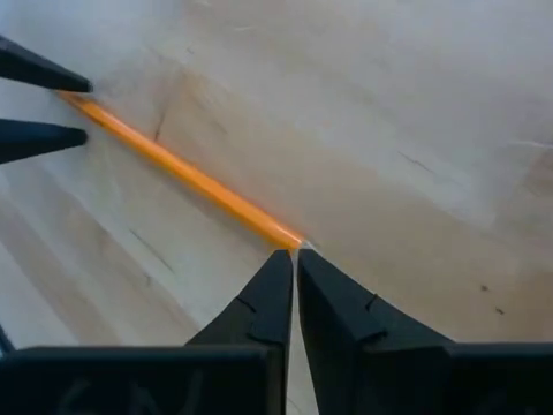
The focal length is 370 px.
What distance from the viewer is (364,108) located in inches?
4.27

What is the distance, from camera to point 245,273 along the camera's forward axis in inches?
5.42

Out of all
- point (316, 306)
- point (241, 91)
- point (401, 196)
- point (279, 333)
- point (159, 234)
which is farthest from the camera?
point (159, 234)

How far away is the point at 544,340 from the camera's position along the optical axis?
0.09m

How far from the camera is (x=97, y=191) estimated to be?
7.27 inches

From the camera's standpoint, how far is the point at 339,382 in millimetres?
71

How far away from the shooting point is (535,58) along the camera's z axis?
8.6 centimetres

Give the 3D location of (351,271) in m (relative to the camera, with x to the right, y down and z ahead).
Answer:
(0.023, 0.019, 0.115)

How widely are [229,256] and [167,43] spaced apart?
8.9cm

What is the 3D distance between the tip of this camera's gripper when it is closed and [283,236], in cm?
1.9

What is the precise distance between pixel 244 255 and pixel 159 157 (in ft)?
0.19

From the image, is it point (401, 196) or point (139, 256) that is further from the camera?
point (139, 256)

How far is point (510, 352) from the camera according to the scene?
0.04m

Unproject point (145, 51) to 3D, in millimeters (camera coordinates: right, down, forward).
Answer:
(-55, -66, 157)

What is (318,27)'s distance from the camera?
114 mm

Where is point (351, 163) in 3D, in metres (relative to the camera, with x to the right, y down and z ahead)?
(0.022, -0.013, 0.112)

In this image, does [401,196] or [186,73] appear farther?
[186,73]

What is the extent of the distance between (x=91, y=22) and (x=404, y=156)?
161mm

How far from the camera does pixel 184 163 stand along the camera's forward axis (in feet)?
0.49

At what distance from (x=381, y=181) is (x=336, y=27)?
0.156 feet

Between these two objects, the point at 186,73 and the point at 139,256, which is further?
the point at 139,256

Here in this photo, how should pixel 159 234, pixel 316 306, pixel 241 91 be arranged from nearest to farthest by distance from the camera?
pixel 316 306
pixel 241 91
pixel 159 234

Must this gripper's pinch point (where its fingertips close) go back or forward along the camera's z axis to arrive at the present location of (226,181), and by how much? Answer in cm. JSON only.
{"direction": "forward", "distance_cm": 2.9}

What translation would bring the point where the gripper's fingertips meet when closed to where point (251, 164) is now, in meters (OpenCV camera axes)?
(-0.016, -0.034, 0.022)

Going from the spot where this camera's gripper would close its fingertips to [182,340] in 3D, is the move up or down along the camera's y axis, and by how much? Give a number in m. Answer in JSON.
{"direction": "down", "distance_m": 0.038}

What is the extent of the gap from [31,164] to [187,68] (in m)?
0.14

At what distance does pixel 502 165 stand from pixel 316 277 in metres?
0.05
